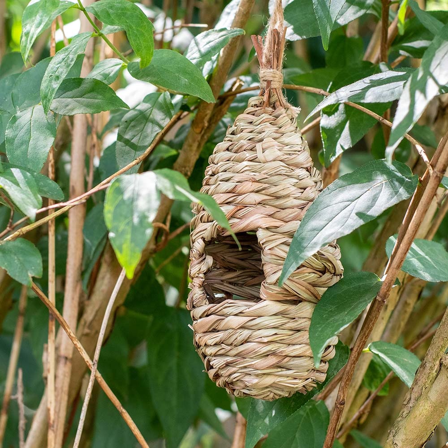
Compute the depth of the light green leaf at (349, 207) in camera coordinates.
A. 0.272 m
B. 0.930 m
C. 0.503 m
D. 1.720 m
C
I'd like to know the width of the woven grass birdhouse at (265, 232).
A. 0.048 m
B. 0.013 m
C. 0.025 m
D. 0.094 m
D
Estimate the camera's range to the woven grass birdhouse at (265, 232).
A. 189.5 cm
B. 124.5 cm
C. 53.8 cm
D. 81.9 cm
C
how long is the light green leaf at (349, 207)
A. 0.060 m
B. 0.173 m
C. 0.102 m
C
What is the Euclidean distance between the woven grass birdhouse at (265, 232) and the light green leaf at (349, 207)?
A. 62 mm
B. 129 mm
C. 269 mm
A
